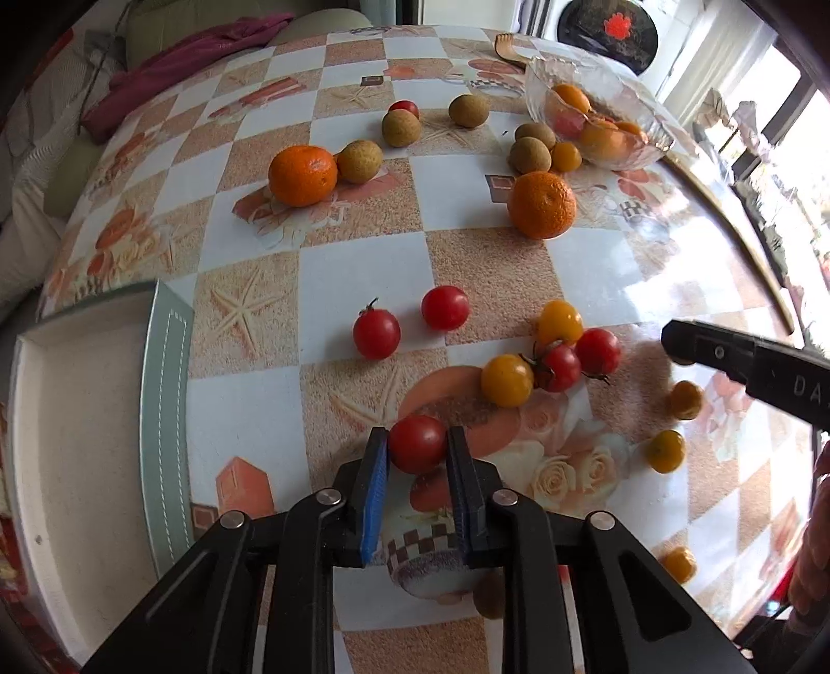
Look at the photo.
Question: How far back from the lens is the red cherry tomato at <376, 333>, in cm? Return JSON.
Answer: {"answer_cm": 12.5}

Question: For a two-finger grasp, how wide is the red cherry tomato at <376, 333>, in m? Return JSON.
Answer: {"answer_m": 0.020}

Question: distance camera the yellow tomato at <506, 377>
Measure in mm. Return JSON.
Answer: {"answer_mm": 120}

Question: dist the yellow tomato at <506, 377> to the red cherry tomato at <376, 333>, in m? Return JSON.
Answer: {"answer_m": 0.053}

